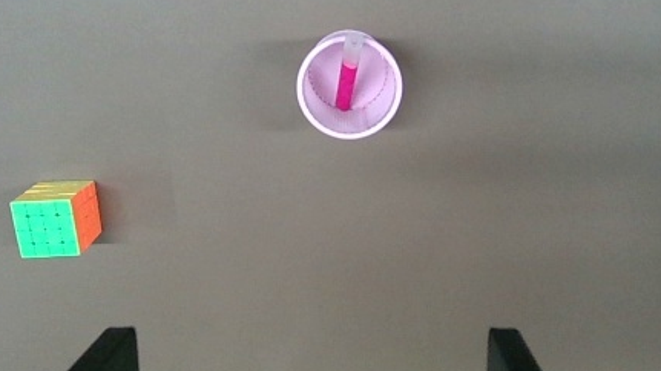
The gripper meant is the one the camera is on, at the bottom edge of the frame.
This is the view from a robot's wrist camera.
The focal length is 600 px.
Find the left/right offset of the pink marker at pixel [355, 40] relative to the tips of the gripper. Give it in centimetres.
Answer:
right: 1.3
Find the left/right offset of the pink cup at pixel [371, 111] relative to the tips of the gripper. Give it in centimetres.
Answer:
right: 3.0
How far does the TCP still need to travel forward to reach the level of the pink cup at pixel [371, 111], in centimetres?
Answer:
41.7
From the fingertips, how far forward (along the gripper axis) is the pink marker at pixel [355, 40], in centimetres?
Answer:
34.2
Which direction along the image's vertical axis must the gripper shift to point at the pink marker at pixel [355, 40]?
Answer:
up
